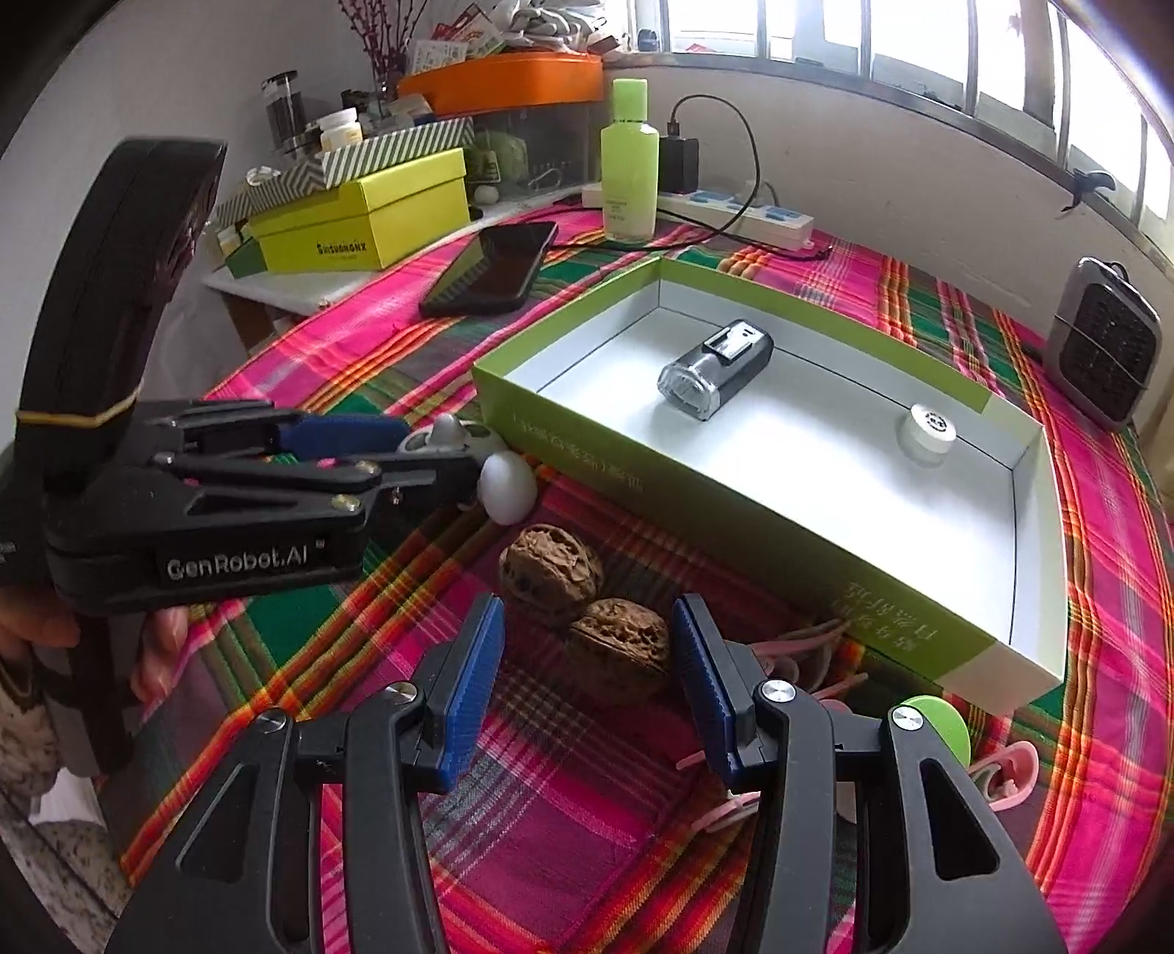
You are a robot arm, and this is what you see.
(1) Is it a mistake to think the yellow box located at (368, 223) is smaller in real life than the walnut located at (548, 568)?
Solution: yes
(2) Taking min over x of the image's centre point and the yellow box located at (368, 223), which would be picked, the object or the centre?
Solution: the object
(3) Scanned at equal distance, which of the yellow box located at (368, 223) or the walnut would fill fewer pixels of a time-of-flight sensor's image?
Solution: the walnut
